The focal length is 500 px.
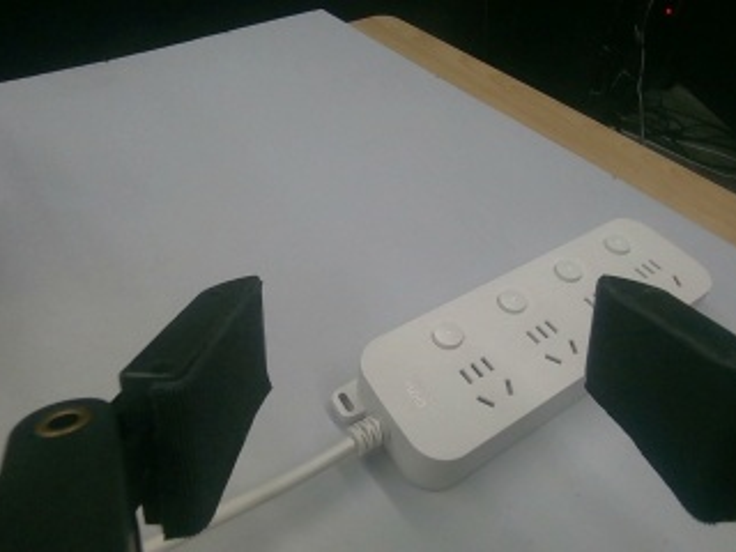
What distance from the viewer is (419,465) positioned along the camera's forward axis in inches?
8.17

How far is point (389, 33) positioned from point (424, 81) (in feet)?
0.487

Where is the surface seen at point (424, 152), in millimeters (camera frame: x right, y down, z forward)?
(45, -98, 399)

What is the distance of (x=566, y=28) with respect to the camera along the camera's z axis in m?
1.812

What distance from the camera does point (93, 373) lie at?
252mm

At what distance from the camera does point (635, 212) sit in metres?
0.362

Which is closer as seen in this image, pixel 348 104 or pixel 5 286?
pixel 5 286

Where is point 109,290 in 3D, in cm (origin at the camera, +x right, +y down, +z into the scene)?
(-14.9, 0.9, 28.9)

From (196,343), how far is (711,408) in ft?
0.247

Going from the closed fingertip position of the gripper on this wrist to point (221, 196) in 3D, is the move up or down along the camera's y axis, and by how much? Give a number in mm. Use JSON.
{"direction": "up", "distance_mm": 62}

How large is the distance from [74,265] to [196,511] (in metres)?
0.278

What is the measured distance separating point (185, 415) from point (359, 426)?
160mm

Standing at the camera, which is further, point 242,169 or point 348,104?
point 348,104

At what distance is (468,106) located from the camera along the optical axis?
1.480ft

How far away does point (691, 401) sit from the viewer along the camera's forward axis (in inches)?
2.93

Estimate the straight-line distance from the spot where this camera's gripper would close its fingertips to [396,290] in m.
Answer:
0.188

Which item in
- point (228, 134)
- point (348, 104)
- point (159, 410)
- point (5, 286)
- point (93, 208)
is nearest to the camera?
point (159, 410)

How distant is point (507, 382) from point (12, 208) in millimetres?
329

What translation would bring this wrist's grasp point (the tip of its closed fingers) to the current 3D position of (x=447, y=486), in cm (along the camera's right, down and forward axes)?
(2.5, 8.6, 10.6)

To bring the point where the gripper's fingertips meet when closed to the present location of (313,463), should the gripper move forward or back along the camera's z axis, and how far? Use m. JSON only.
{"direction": "forward", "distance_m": 0.093}

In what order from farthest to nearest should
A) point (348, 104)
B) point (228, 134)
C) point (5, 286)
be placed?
point (348, 104)
point (228, 134)
point (5, 286)

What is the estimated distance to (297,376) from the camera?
25.8 cm

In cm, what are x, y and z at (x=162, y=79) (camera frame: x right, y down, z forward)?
(-18.9, -18.1, 46.0)

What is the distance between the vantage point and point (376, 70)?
1.616 feet

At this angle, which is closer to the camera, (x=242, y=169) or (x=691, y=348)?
(x=691, y=348)

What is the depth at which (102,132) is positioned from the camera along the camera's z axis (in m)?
0.397

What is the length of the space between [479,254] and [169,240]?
20.0 centimetres
